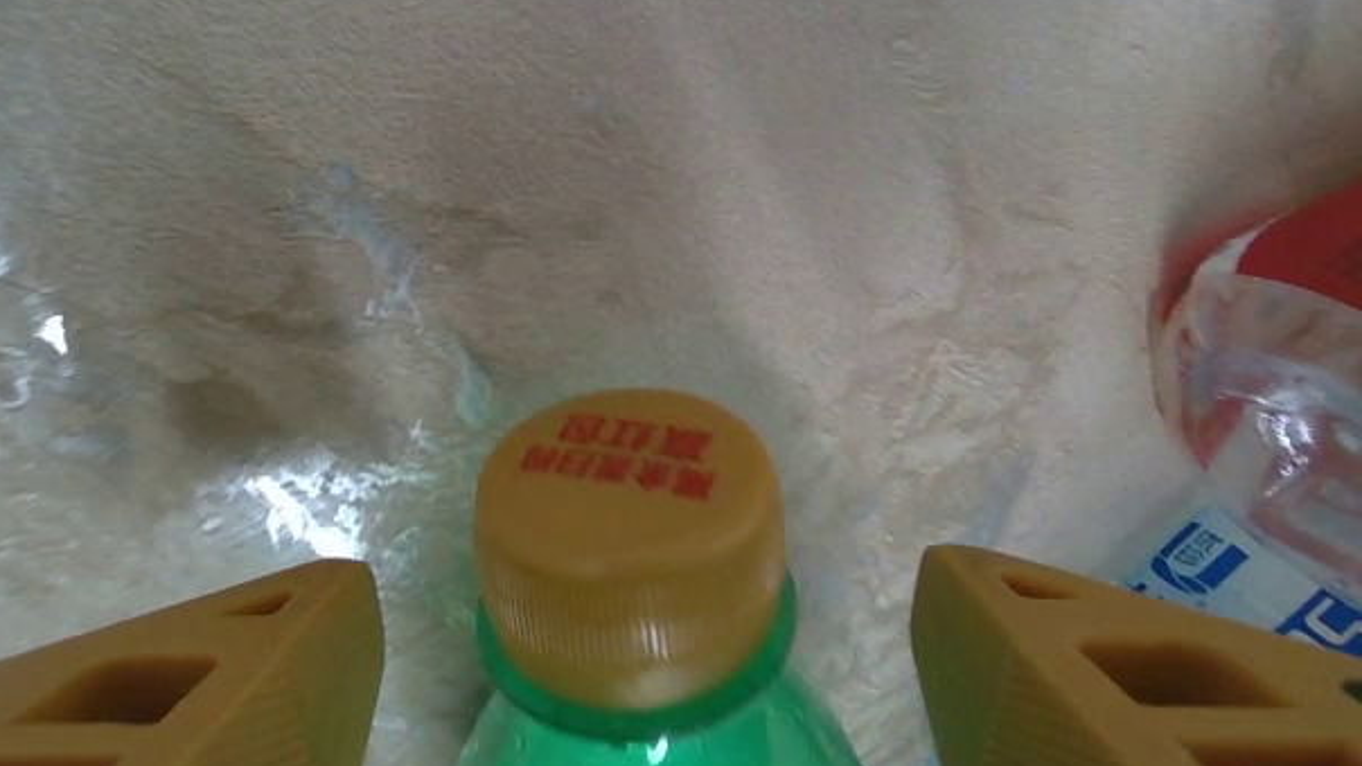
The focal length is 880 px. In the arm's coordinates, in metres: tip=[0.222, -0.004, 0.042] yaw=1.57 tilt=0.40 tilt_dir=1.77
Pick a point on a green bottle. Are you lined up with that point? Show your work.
Green bottle: pixel (637, 751)
Spot straight below the gripper: (638, 589)
Gap right in the image ~ -0.006 m
Gap up in the image ~ -0.005 m
Image right, in the arm's axes = (cos(yaw), sin(yaw)) = (cos(1.57), sin(1.57)) = (0.001, 1.000)
Image up, in the arm's axes = (-sin(yaw), cos(yaw)) = (-1.000, 0.001)
Move = gap right * image right + gap up * image up = -0.006 * (0.001, 1.000) + (-0.005) * (-1.000, 0.001) = (0.005, -0.006) m
New position = tip + move = (0.222, -0.004) + (0.005, -0.006) = (0.227, -0.010) m
Distance to move = sqrt(0.005**2 + (-0.006)**2) = 0.008 m
Lined up (within 0.02 m)? 0.008 < 0.02, so yes
